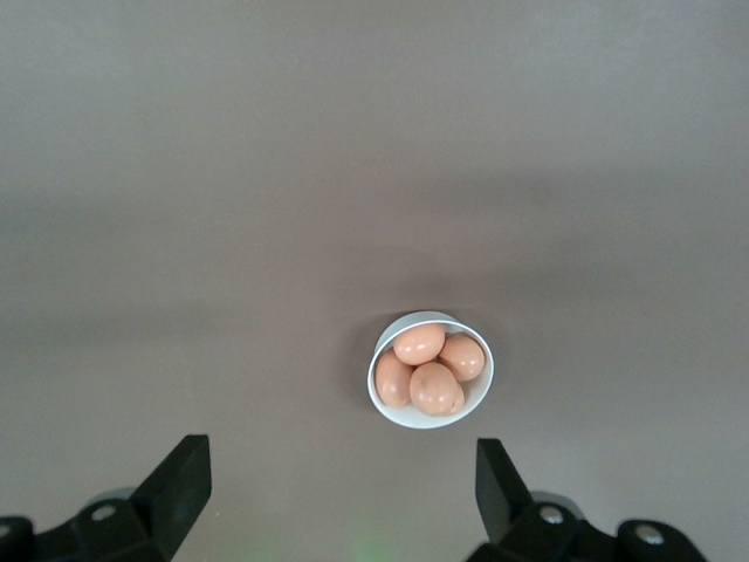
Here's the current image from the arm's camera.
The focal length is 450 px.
(1) Looking at the image, how far left or right of the fingertips is the bowl seen at (x=403, y=413)?
Solution: right by 3.8 centimeters
(2) How far into the scene is the bowl seen at (x=403, y=413), counting from the camera?
Solution: 42.8 centimeters
